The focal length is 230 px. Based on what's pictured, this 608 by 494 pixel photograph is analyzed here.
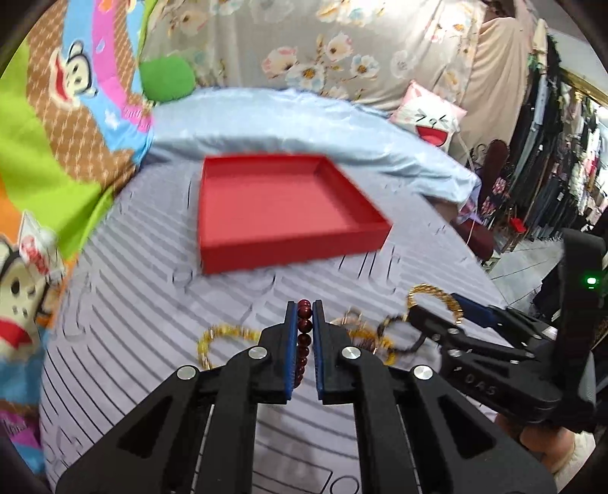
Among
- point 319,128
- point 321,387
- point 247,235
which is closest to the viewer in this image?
point 321,387

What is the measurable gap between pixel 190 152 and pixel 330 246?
1.471 ft

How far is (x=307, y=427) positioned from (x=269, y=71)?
139.7 cm

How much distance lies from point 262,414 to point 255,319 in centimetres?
9.6

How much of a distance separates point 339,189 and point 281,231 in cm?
15.7

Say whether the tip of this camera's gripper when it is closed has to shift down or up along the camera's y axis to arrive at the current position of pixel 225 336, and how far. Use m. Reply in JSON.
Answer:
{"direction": "down", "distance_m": 0.052}

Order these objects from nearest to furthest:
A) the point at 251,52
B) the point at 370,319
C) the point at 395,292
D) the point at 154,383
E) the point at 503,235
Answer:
the point at 154,383, the point at 370,319, the point at 395,292, the point at 251,52, the point at 503,235

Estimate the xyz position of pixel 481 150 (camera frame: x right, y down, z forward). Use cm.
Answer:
(119.6, -65.1, 113.7)

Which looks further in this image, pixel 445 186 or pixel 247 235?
pixel 445 186

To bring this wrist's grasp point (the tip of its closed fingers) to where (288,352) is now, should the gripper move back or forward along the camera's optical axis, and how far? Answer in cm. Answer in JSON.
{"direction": "back", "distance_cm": 5.4}

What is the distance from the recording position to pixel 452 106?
0.971m

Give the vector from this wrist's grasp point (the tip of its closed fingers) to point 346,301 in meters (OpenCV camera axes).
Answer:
(0.049, 0.028, 0.130)

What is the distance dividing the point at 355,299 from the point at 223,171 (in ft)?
1.076

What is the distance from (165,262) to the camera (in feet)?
0.821

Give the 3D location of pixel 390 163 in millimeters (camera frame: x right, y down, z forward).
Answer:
(264, -255, 649)

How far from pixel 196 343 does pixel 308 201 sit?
0.288m

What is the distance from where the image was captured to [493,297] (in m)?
0.299

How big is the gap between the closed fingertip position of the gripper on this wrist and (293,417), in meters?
0.113

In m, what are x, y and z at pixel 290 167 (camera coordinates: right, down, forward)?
(-0.027, -0.158, 0.446)

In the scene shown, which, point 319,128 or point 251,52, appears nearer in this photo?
point 319,128

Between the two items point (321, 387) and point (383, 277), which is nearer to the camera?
point (321, 387)

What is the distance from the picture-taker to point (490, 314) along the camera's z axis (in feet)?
0.493

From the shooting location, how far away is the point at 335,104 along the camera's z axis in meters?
1.080

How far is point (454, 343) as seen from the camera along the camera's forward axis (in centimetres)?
11.7

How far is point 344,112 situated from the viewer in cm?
101.7

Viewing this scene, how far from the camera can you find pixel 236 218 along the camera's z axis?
332 mm

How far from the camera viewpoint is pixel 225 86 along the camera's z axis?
1.003 metres
